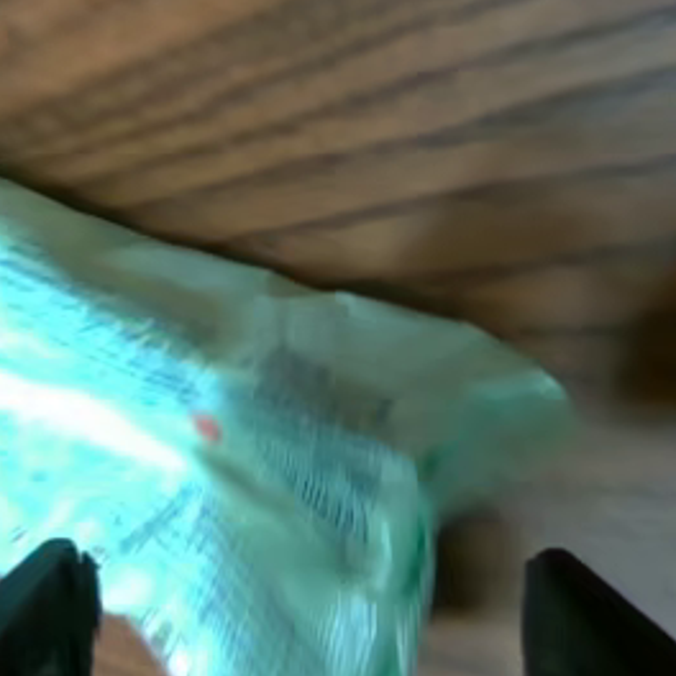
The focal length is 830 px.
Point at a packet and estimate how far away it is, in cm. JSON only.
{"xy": [213, 418], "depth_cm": 11.7}
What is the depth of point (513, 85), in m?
0.10
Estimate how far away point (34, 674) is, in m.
0.08
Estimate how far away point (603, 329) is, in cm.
10.8
